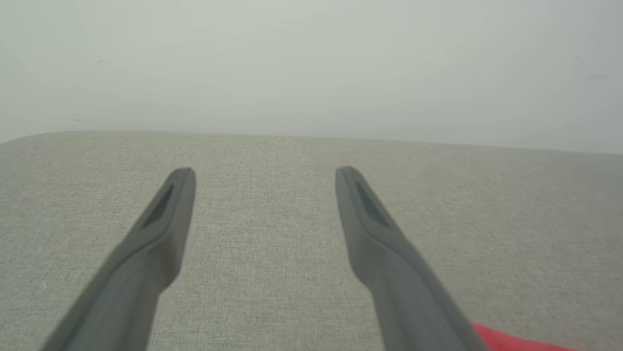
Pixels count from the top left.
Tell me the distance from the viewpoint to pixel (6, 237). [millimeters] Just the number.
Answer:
273
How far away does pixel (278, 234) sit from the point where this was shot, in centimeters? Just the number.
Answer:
30.3
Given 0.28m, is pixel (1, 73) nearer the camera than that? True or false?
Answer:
False
